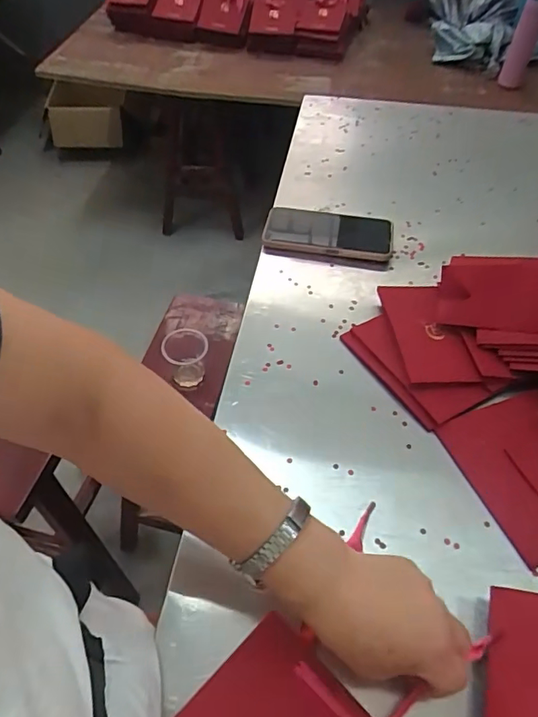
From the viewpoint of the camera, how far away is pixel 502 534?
0.424 metres

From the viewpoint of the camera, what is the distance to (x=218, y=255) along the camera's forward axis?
1997 millimetres

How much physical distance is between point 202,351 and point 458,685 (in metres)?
0.589

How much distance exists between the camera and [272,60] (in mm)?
1534

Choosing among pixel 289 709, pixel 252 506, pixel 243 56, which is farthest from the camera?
pixel 243 56

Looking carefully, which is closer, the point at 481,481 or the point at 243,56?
the point at 481,481

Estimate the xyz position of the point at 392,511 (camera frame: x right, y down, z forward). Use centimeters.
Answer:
(10.6, 13.2, 43.2)

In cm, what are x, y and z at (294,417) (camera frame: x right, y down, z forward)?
(2.5, 5.8, 49.6)

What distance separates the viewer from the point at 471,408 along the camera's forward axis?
494mm

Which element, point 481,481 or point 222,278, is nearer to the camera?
point 481,481

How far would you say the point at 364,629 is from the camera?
31.2 centimetres

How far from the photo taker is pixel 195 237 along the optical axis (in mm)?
2011

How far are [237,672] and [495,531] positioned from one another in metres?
0.238

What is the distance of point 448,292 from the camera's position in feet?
1.815

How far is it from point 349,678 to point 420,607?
3.26 inches

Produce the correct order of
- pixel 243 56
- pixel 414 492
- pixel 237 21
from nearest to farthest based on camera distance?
pixel 414 492
pixel 243 56
pixel 237 21

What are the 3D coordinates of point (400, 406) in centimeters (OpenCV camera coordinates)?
(13.1, 4.8, 50.1)

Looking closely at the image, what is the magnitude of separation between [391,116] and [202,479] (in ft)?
2.579

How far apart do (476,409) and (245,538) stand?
11.55 inches

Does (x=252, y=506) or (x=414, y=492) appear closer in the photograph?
(x=252, y=506)

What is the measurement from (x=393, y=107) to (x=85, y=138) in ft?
5.200

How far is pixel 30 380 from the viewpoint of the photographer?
25.4 centimetres

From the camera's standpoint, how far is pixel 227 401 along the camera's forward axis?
50.4 centimetres
